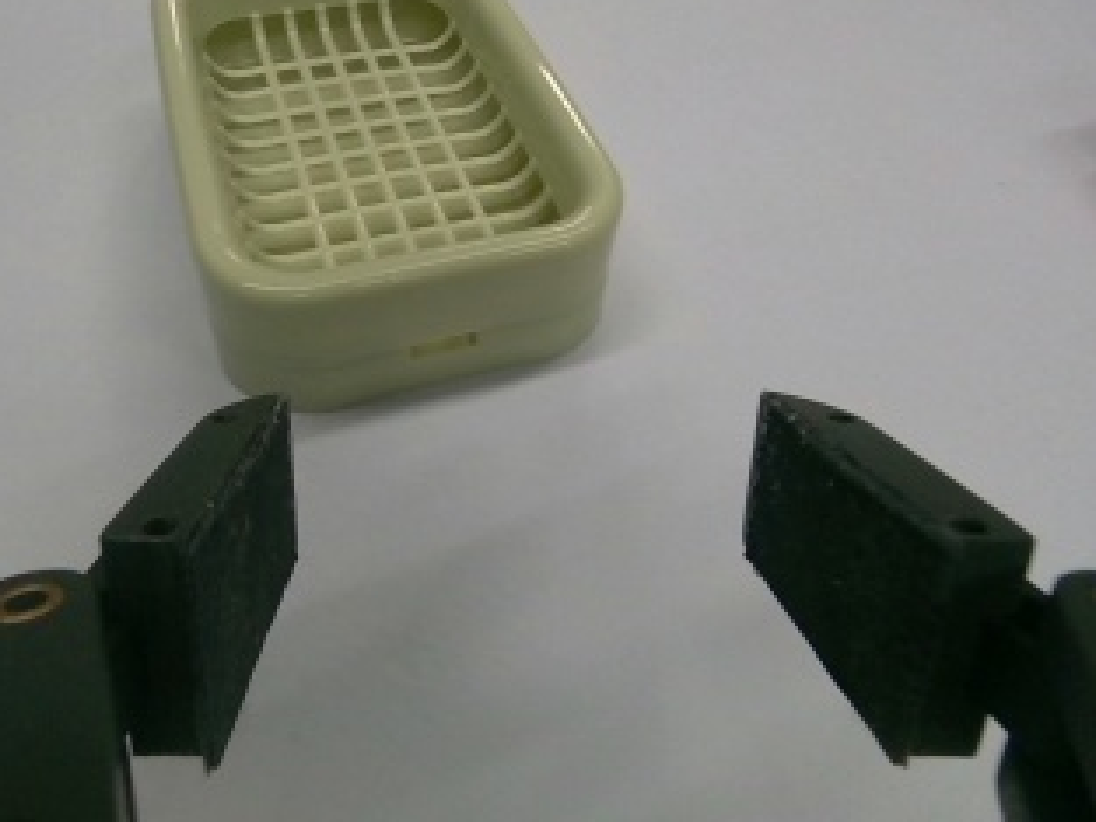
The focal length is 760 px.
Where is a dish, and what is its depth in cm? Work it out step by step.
Position in the image: (379, 176)
Edge pixels: (188, 208), (585, 122)
Span in the image = sqrt((585 - 188)^2 + (208 - 122)^2) = 406 px
Actual span: about 8.3 cm
Depth = focal length * actual span / span in the image = 760 * 8.3 / 406 = 15.5 cm
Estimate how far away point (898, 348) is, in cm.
17.2
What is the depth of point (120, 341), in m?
0.166
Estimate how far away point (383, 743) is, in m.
0.122
